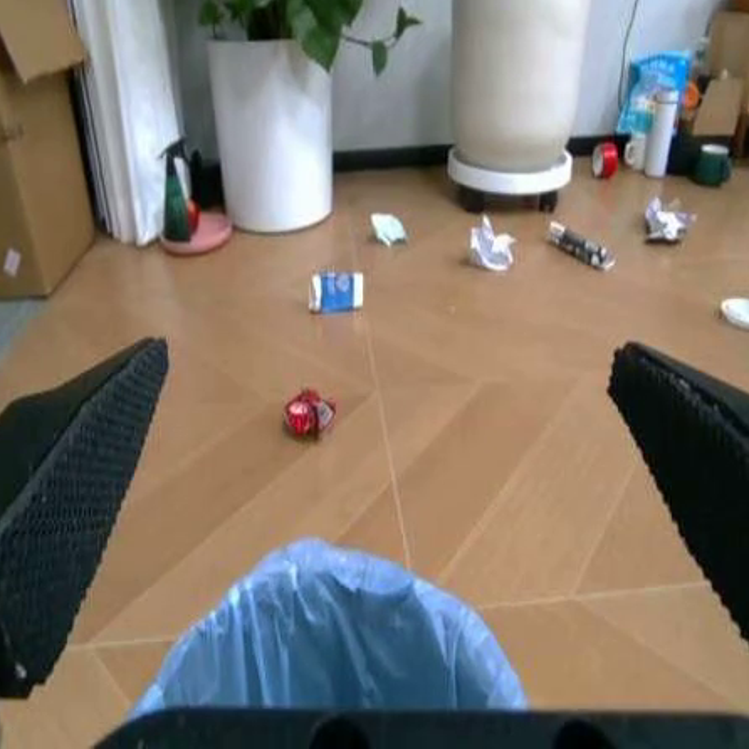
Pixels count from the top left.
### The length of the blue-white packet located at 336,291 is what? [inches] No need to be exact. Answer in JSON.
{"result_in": 5}

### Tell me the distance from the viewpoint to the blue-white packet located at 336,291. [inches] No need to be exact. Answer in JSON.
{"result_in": 49}

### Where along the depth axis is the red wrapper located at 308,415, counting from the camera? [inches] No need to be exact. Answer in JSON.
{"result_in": 36}

